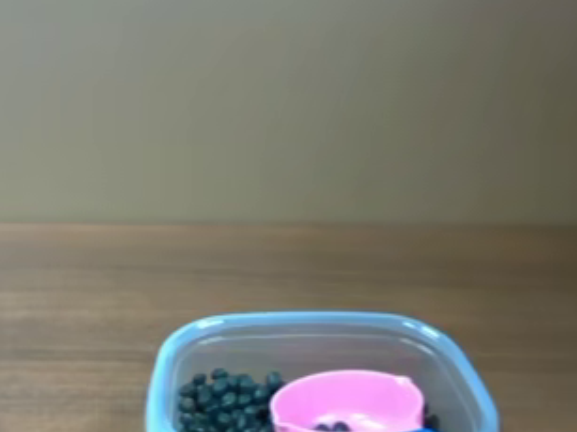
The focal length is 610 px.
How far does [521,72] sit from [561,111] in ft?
0.21

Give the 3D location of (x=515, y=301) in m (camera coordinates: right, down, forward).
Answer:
(0.193, 0.073, 0.526)

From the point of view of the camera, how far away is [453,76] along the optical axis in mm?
605

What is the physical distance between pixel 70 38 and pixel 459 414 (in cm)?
45.6

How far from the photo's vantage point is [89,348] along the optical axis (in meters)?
0.42

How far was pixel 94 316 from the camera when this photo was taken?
0.46 meters

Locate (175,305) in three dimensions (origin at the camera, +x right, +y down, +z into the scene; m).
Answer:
(-0.091, 0.072, 0.482)

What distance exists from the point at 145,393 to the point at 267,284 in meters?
0.17

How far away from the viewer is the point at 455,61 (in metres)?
0.60

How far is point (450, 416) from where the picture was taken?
31.3 cm

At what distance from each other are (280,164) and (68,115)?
21.2cm

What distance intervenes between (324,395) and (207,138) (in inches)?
13.41

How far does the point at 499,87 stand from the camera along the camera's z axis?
24.26 inches

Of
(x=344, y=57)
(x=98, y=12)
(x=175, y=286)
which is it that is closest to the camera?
(x=175, y=286)

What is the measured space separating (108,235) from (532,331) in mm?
390

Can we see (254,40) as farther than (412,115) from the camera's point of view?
No

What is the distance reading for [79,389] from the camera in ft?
1.25

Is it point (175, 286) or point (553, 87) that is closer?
point (175, 286)

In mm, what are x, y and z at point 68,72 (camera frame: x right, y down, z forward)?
(-205, -133, 560)

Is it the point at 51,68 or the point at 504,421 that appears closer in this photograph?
the point at 504,421

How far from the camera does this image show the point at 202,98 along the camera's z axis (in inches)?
23.03

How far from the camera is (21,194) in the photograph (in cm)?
60.0

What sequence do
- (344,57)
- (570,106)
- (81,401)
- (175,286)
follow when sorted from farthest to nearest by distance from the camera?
(570,106) > (344,57) > (175,286) > (81,401)
